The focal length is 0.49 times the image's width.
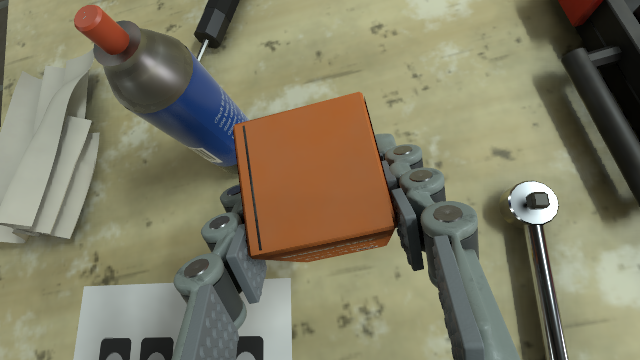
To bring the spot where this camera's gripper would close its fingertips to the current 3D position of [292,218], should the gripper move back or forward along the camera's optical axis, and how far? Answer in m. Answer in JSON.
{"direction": "back", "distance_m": 0.043}

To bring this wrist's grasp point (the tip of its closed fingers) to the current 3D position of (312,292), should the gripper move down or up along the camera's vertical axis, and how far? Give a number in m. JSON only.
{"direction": "down", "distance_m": 0.095}

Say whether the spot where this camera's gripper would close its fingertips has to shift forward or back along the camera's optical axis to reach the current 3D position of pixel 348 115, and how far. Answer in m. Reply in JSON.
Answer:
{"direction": "back", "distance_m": 0.037}

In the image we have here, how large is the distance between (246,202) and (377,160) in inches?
1.84

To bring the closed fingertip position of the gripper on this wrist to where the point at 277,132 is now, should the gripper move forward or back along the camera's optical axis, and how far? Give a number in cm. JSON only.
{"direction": "back", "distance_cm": 3.4}

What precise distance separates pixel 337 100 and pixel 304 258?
0.233 ft

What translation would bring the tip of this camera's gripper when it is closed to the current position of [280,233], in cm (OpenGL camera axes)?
(-1.5, -1.5, 4.4)

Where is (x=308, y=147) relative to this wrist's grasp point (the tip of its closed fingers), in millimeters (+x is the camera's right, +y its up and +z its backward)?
(-6, 14, 38)

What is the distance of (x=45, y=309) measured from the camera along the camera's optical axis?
0.319m

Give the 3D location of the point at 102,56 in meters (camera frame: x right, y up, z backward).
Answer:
(-0.114, 0.065, -0.169)

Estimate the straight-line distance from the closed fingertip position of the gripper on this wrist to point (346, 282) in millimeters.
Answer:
156

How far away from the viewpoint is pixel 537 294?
0.780ft

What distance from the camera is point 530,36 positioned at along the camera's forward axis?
1.009 feet

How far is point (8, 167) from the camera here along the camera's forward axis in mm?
341

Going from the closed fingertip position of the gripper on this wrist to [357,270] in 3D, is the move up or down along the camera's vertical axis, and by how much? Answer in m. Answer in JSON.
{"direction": "down", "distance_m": 0.076}

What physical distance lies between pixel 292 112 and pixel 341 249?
0.060 m

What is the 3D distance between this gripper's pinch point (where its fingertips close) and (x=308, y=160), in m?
0.041

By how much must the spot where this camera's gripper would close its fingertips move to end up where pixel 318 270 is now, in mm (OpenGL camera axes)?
(-3, -77, -135)

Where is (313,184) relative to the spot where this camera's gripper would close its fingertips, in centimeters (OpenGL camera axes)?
(-0.4, 0.1, 4.2)

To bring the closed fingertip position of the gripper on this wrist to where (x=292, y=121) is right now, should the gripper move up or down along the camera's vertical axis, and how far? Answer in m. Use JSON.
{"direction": "up", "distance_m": 0.024}
